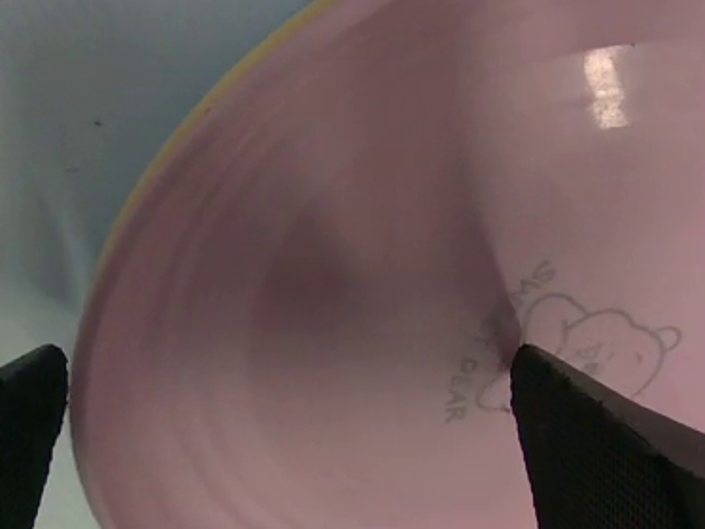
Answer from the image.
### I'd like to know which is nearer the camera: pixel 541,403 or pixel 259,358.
Pixel 541,403.

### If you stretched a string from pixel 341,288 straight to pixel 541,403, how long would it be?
4.4 cm.

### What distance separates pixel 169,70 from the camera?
14.0 cm.

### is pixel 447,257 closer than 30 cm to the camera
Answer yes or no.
Yes.

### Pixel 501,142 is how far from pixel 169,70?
6.4 cm.

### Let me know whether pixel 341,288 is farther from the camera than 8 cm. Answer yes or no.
Yes.

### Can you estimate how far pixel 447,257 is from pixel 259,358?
4.4 cm.

